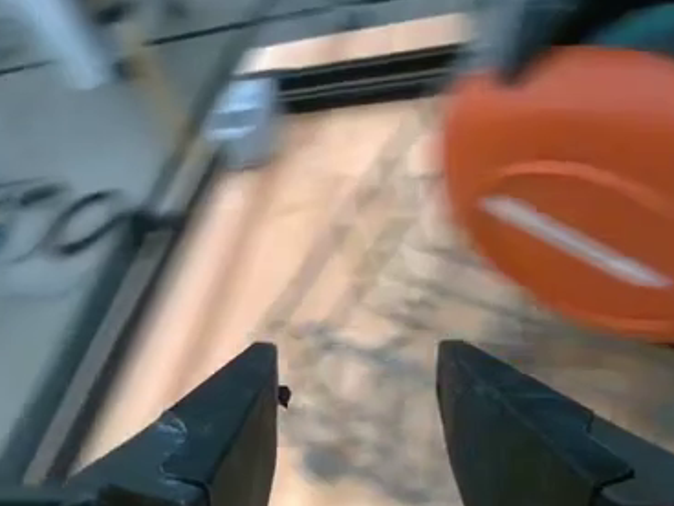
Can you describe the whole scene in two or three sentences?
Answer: Two dark gripper fingers reach in from the bottom of the view over a light, wood-toned surface with grey patches. A bright orange rounded object with a pale streak sits at the upper right, and a grey area with dark loops lies beyond an edge on the left. Much of the picture is blurred.
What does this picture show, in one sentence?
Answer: It shows a blurry view past two dark gripper fingers of a pale, patchy surface with an orange rounded object on the right.
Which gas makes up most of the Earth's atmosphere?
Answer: Nitrogen makes up most of the Earth's atmosphere.
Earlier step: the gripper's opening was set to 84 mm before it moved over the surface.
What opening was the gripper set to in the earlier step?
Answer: The gripper's opening was set to 84 mm.
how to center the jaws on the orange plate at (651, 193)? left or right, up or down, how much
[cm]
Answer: Right by 12.8cm, then up by 0.3cm.
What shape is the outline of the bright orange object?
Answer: Rounded
